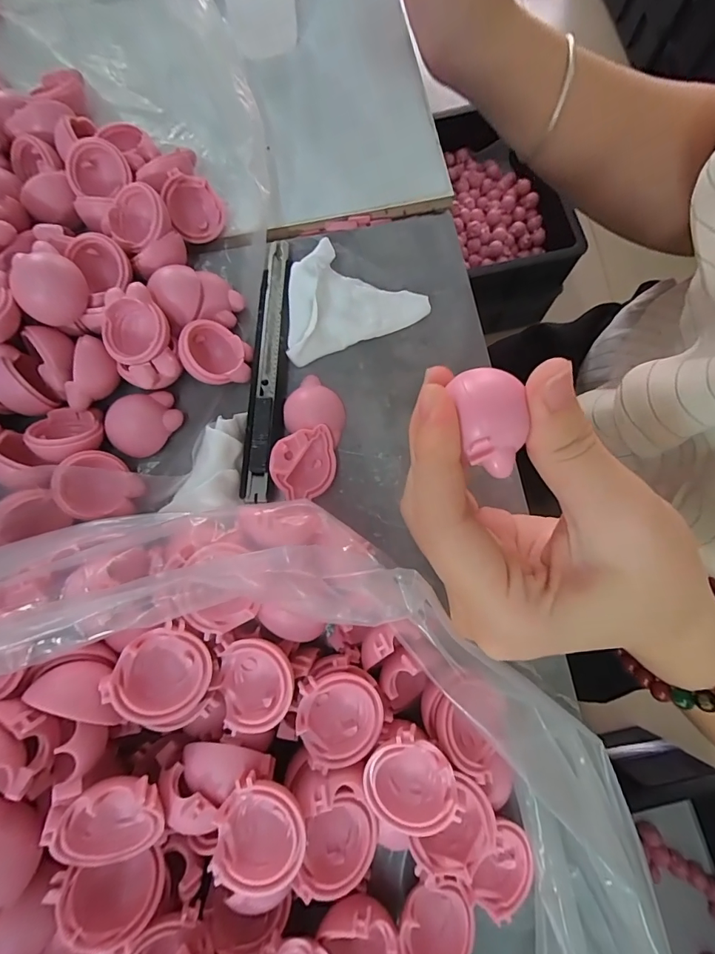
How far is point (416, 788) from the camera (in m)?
0.14
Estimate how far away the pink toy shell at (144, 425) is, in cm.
19.8
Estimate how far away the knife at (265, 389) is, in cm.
20.4
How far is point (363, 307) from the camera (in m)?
0.20
